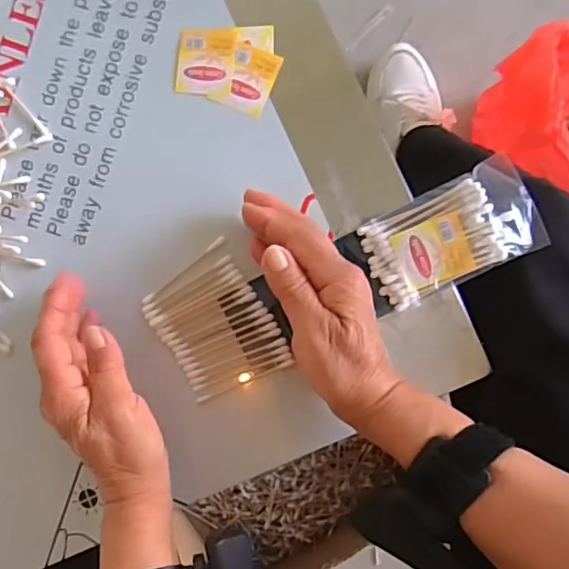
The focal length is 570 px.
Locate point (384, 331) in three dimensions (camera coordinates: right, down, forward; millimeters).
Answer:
(66, 34, 394)

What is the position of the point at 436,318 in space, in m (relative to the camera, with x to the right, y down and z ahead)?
(0.100, 0.025, 0.394)

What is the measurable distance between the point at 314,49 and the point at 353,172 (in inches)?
3.41

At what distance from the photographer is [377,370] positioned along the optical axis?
0.33 metres

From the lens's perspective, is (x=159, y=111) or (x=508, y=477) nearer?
(x=508, y=477)

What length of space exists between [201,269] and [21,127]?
0.17m

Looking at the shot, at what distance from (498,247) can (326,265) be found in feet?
0.40

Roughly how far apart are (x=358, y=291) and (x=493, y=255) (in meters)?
0.11

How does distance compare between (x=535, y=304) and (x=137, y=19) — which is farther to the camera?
(x=137, y=19)

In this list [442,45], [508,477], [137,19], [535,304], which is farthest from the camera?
[442,45]

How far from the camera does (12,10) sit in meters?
0.42

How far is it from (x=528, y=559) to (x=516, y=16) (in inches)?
32.73

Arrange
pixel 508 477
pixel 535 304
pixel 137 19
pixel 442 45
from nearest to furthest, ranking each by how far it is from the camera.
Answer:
pixel 508 477, pixel 535 304, pixel 137 19, pixel 442 45

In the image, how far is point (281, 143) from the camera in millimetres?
406

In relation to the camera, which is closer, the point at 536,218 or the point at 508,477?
the point at 508,477

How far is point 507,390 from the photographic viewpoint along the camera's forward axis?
1.254 feet

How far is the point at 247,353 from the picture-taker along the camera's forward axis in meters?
0.40

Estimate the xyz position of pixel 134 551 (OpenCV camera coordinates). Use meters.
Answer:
(-0.085, 0.152, 0.304)

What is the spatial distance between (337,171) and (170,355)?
0.17m

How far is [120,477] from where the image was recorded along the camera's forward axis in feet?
1.03

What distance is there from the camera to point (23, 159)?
16.06 inches

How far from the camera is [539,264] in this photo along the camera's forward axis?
0.38m

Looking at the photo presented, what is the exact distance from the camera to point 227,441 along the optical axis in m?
0.39
